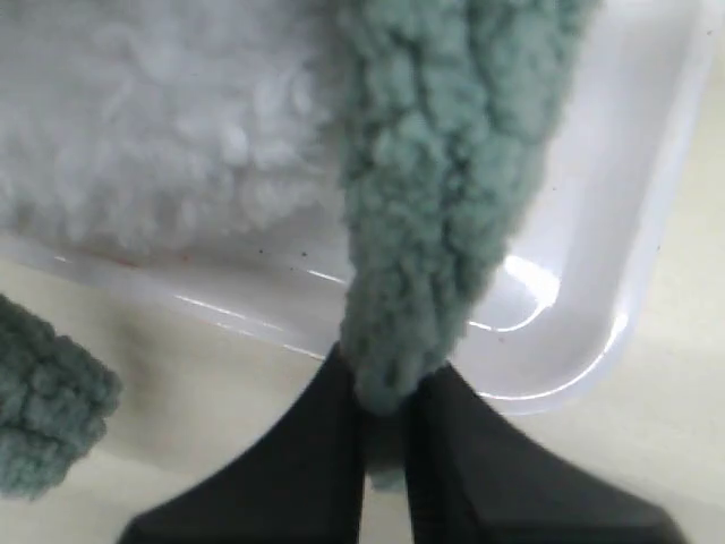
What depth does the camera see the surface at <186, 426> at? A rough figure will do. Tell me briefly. Looks like 15 centimeters.
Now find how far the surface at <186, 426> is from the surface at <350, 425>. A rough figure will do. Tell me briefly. Around 8 centimeters.
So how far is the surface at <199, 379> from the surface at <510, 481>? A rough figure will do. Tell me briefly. They're about 10 centimeters apart.
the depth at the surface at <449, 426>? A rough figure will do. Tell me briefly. The depth is 8 centimeters.
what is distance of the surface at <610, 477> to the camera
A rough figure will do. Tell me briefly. Depth: 14 centimeters.
